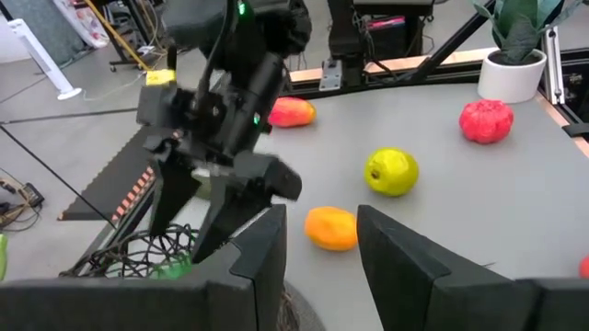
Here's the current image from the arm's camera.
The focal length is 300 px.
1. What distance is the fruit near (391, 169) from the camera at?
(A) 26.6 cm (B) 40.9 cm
(B)
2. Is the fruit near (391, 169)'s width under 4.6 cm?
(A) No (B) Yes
(A)
